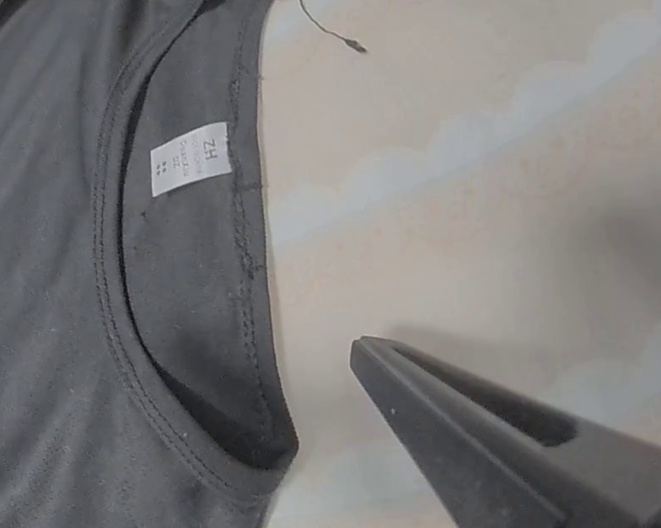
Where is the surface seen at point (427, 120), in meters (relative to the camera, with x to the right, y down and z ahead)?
(0.031, -0.041, 0.135)

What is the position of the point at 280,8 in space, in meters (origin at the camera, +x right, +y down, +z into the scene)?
(-0.014, -0.099, 0.155)

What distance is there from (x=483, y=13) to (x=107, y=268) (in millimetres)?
156

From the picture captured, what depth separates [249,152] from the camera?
0.143m

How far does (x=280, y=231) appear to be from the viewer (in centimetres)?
13.9

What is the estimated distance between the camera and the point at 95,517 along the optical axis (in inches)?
5.07

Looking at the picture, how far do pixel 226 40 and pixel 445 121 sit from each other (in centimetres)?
8.9

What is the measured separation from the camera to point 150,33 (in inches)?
6.51

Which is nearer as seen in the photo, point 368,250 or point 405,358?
point 405,358

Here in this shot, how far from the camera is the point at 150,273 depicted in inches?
5.61

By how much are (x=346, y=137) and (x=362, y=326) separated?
57 millimetres

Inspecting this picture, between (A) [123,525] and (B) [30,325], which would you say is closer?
(A) [123,525]

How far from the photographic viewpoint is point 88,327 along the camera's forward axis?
142mm

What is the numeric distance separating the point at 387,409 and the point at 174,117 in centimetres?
12.2

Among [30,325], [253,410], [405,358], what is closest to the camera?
[405,358]

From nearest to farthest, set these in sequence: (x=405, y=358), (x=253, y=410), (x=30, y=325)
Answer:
(x=405, y=358) < (x=253, y=410) < (x=30, y=325)

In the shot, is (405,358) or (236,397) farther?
(236,397)

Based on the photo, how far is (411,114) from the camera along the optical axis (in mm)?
136

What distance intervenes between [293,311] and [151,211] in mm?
62

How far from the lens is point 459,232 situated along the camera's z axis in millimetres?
127

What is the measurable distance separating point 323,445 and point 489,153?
0.091 metres

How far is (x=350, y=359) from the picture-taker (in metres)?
0.121

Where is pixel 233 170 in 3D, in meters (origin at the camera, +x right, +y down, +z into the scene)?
(-0.031, -0.030, 0.142)
